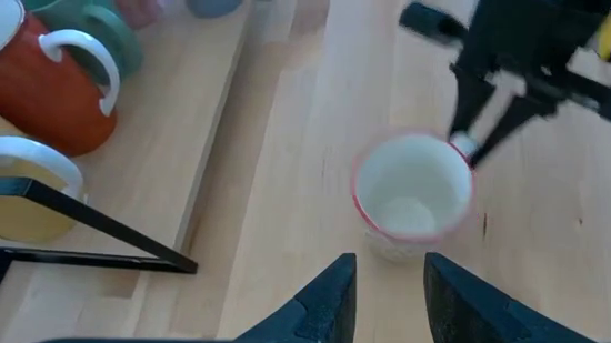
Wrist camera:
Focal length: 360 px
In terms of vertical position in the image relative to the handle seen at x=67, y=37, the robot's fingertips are further down.
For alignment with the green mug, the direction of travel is left.
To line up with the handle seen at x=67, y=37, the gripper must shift left.
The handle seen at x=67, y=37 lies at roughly 286 mm from the camera.
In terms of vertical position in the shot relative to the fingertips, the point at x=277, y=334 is further down.
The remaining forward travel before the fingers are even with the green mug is 272 mm.
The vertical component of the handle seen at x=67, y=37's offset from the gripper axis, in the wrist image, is 83 mm up.
